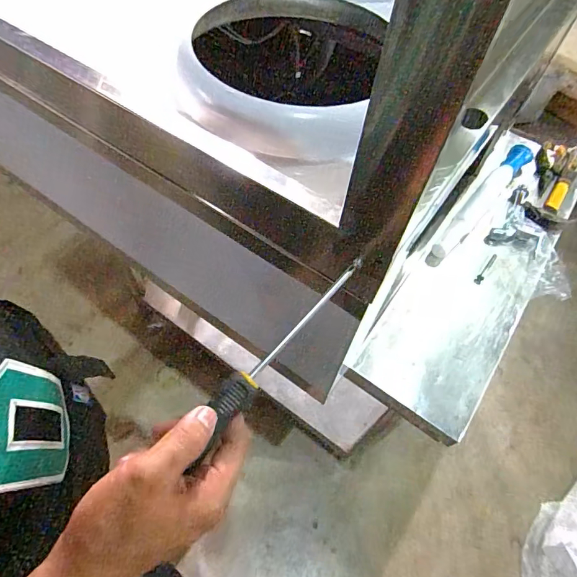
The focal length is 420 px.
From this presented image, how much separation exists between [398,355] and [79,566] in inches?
21.46

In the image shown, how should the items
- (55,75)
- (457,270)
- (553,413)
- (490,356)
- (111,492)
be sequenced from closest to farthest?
(111,492)
(55,75)
(490,356)
(457,270)
(553,413)

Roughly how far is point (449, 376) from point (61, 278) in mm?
1551

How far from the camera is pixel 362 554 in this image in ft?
3.90

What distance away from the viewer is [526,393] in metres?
1.48

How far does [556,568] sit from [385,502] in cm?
44.3

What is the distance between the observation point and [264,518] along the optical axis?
3.927 feet

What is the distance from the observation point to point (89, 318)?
4.808ft

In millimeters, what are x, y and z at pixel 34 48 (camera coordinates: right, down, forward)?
(-268, -254, 442)

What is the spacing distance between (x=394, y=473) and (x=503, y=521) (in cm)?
33.8

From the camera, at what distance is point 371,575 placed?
1.17 meters

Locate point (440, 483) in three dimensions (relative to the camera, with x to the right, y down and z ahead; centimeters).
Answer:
(47.6, 61.3, 131.8)

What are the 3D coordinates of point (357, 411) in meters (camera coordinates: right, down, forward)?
(0.199, 0.354, 1.206)

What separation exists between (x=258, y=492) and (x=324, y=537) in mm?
225

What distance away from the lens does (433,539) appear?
1.20 m

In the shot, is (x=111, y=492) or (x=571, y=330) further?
(x=571, y=330)

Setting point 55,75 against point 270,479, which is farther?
point 270,479

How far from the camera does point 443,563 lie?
116.4cm

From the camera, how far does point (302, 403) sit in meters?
1.24

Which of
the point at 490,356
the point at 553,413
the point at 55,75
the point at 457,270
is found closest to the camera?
the point at 55,75

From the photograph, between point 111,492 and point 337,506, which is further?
point 337,506

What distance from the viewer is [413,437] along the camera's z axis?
4.282 feet

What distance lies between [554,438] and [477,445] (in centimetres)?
27.5
